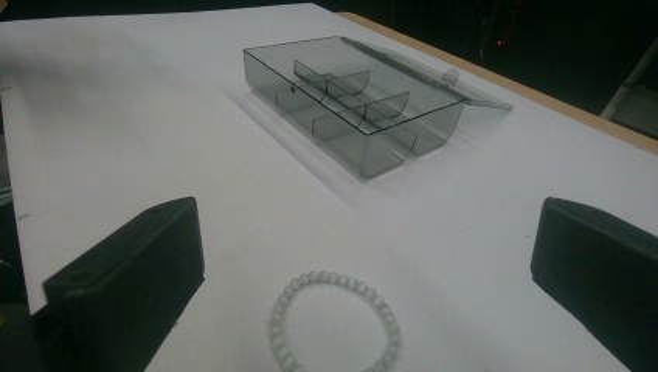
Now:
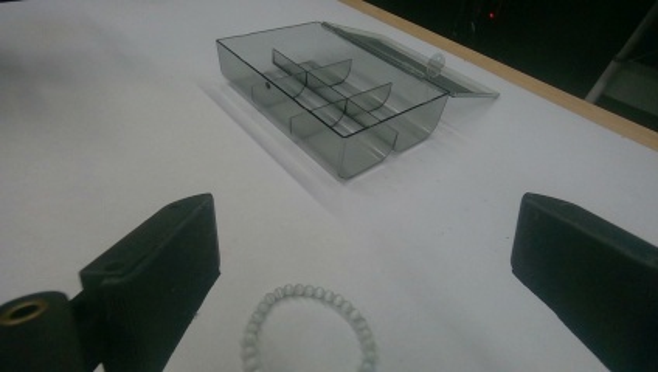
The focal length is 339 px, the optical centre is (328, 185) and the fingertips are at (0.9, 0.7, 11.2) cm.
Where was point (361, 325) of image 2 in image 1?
[385, 311]
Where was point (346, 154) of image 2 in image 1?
[368, 153]
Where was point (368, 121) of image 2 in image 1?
[388, 124]
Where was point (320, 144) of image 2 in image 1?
[341, 146]
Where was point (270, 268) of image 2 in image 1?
[295, 257]
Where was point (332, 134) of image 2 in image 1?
[355, 133]
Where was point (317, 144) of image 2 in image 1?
[338, 146]
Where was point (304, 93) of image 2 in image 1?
[325, 101]
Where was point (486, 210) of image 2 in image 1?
[504, 211]
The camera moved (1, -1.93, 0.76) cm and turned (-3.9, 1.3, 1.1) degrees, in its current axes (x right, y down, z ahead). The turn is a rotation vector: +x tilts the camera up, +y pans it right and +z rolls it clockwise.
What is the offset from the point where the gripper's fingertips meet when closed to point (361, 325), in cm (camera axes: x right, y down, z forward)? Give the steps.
In image 1: (385, 311)
Lens distortion: small
With the camera's turn undone = (385, 311) rotated by (3.9, -1.3, -1.1) degrees = (378, 284)
Parallax in y = 284 − 325 = -41 px
Pixels from centre = 284 − 185 = 99 px
Depth = (focal length × move down − pixels from centre × move ahead) / parallax = (339 × (-1.93) − 99 × 0.76) / (-41) = (-654.27 − 75.24) / (-41) = -729.51 / (-41) = 17.8 cm
Right of the camera = (x − centre x) × depth / focal length = (361 − 328) × 17.8 / 339 = 1.7 cm
Down from the camera = (y − centre y) × depth / focal length = (325 − 185) × 17.8 / 339 = 7.4 cm
From the fingertips = (right, down, depth) − fingertips = (1.7, 7.4, 17.8) − (0.9, 0.7, 11.2) = (0.8, 6.7, 6.6) cm
Between the fingers? no
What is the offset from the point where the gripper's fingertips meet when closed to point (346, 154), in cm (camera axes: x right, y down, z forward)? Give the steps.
In image 1: (368, 153)
Lens distortion: small
With the camera's turn undone = (368, 153) rotated by (3.9, -1.3, -1.1) degrees = (360, 129)
Parallax in y = 129 − 154 = -25 px
Pixels from centre = 129 − 185 = -56 px
Depth = (focal length × move down − pixels from centre × move ahead) / parallax = (339 × (-1.93) − (-56) × 0.76) / (-25) = (-654.27 − (-42.56)) / (-25) = -611.71 / (-25) = 24.5 cm
Right of the camera = (x − centre x) × depth / focal length = (346 − 328) × 24.5 / 339 = 1.3 cm
Down from the camera = (y − centre y) × depth / focal length = (154 − 185) × 24.5 / 339 = -2.2 cm
From the fingertips = (right, down, depth) − fingertips = (1.3, -2.2, 24.5) − (0.9, 0.7, 11.2) = (0.4, -2.9, 13.3) cm
Between the fingers? no
